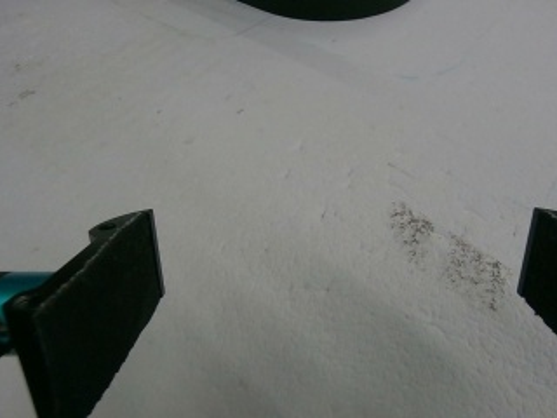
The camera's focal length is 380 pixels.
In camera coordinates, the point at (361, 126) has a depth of 19.0 cm.
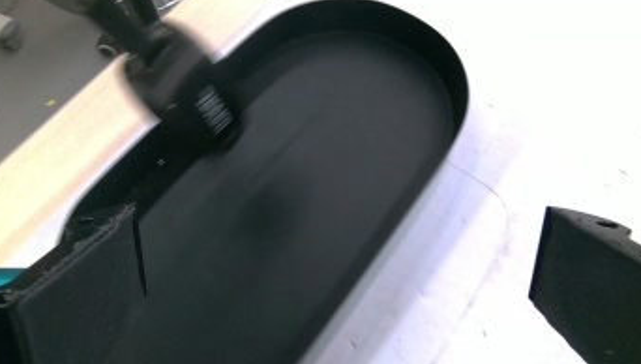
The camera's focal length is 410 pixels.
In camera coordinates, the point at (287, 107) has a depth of 28.8 cm.
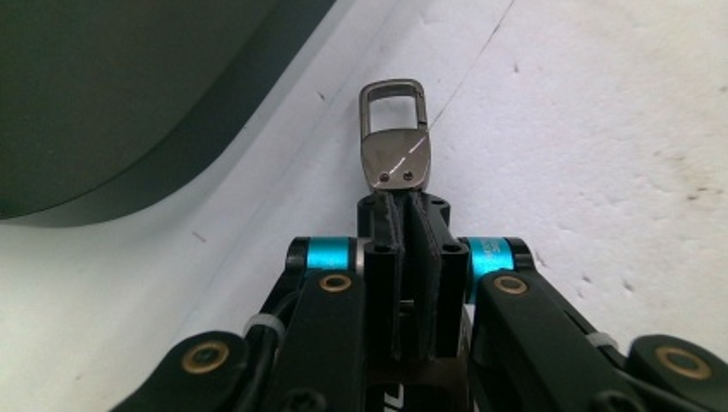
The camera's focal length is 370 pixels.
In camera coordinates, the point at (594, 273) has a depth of 12.6 cm.
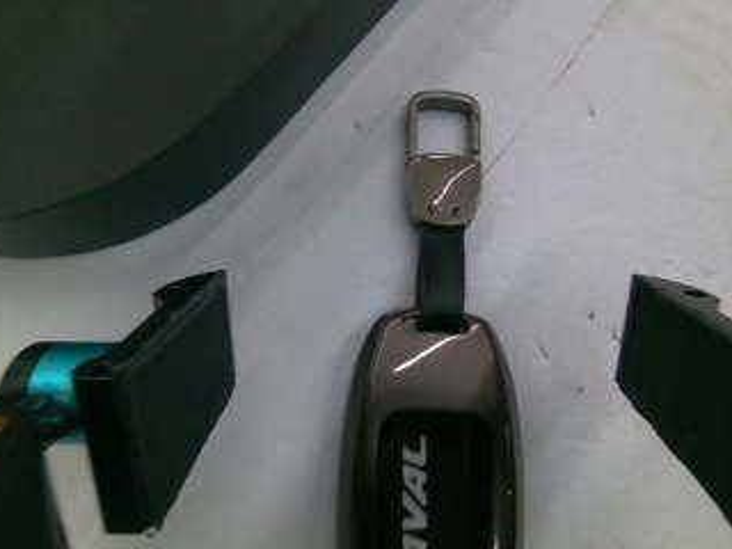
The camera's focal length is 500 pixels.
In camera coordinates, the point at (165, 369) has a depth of 7.5 cm.
